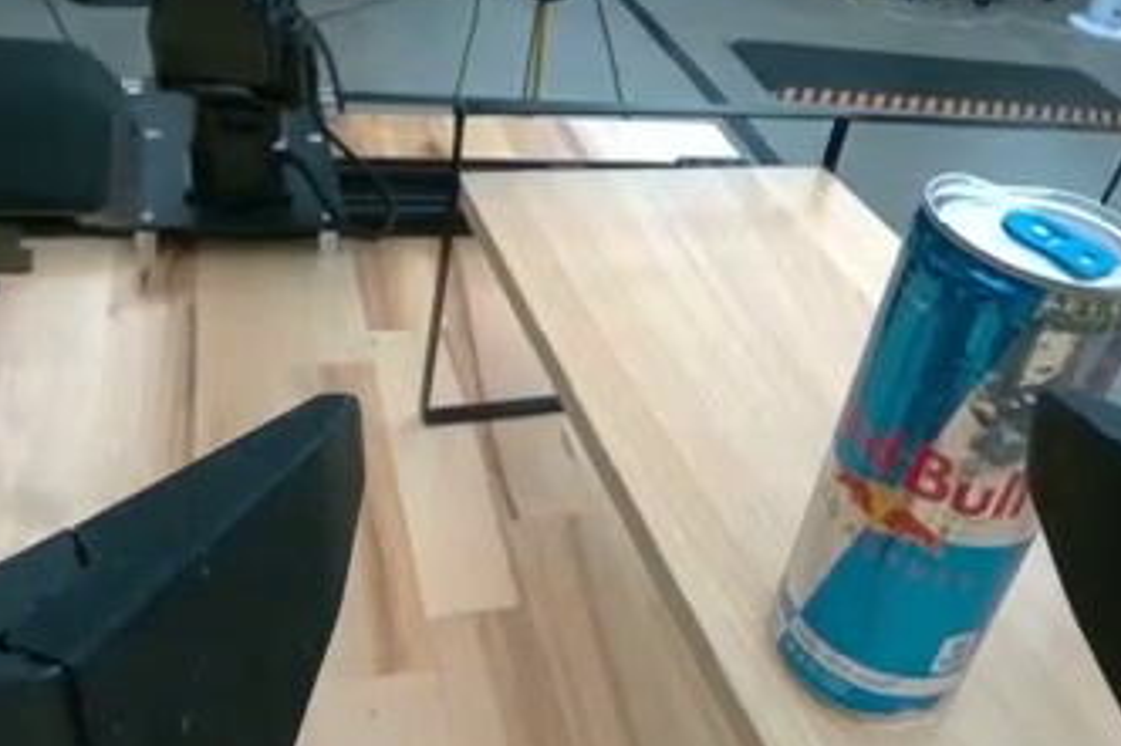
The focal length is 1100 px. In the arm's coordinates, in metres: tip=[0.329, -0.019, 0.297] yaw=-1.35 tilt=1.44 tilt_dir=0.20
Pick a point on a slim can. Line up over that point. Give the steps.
Slim can: at (1031, 268)
Going straight down, the gripper lands: below the image
Error right in the image ~ 0.081 m
Error up in the image ~ 0.105 m
Image right, in the arm's axes = (cos(yaw), sin(yaw)) = (cos(-1.35), sin(-1.35)) = (0.219, -0.976)
Image up, in the arm's axes = (-sin(yaw), cos(yaw)) = (0.976, 0.219)
Move = error right * image right + error up * image up = 0.081 * (0.219, -0.976) + 0.105 * (0.976, 0.219) = (0.120, -0.056) m
Goal = tip + move = (0.329, -0.019) + (0.120, -0.056) = (0.449, -0.075) m
Length of the move = sqrt(0.120**2 + (-0.056)**2) = 0.132 m
Already lined up (within 0.02 m)? 0.132 >= 0.02, so no
